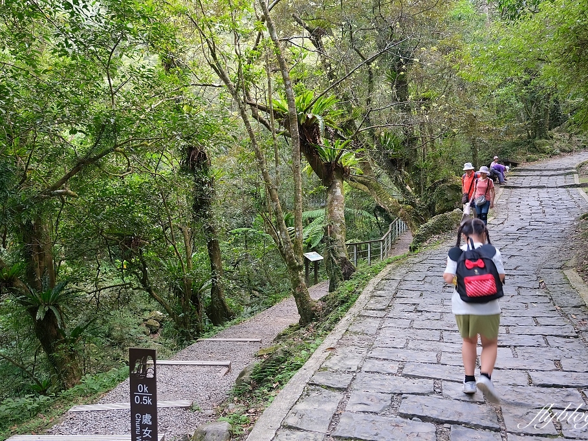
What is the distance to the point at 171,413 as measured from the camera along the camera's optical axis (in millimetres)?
5160

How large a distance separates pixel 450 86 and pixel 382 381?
1172 cm

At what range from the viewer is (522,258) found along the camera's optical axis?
8588 mm

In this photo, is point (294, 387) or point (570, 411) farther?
point (294, 387)

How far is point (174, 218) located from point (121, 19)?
4.88 m

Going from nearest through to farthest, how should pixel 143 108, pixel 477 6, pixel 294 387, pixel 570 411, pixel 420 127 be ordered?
1. pixel 570 411
2. pixel 294 387
3. pixel 143 108
4. pixel 420 127
5. pixel 477 6

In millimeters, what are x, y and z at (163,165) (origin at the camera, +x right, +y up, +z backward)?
(-4240, 1786, -14436)

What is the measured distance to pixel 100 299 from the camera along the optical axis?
11.0 m

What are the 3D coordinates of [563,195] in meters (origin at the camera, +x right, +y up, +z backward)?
(9.33, 0.86, -14.96)

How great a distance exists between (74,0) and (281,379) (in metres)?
5.36

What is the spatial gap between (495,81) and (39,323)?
1599cm

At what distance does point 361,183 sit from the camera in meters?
12.2

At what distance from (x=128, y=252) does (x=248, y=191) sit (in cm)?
372

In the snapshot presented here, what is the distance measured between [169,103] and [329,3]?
5539 millimetres

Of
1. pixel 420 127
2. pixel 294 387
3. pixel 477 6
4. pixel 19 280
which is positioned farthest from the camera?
pixel 477 6

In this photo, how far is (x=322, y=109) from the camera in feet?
30.2

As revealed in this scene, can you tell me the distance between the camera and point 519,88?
73.0 ft

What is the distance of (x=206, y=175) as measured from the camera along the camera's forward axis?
10.8 m

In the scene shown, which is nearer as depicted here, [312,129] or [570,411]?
[570,411]

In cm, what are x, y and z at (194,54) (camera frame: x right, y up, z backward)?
(-194, 324, -861)

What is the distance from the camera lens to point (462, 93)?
1338 centimetres

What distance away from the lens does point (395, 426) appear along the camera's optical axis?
3.39 metres

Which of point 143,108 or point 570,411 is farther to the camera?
point 143,108
